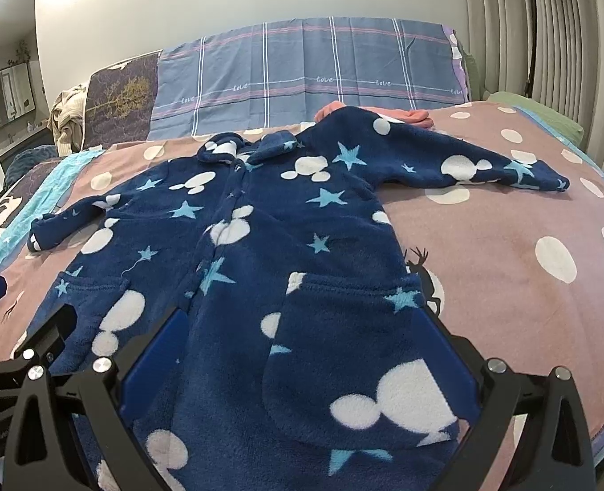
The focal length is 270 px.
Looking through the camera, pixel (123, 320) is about 21.0 cm away.
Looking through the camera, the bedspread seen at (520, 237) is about 24.8 cm away.
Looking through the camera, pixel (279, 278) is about 24.0 cm away.
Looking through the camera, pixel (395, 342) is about 17.8 cm away.
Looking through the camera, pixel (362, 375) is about 16.0 cm away.
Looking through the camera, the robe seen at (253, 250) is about 26.9 cm away.
